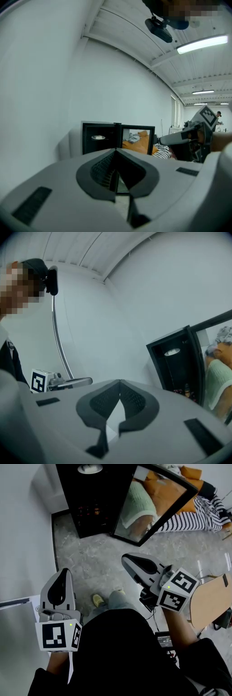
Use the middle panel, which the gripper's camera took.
Q: Give me the depth of the spot at pixel (105, 348). Measure in centimeters. Answer in JSON.
A: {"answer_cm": 74.9}
Q: Quick one: the spot at pixel (128, 312) or the dish at (172, 351), which is farther out from the camera? Answer in JSON.
A: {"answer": "spot at pixel (128, 312)"}
Q: Where along the depth axis is the spot at pixel (181, 366), counting from the camera (centimeters)? Answer in JSON.
A: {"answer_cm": 61.8}
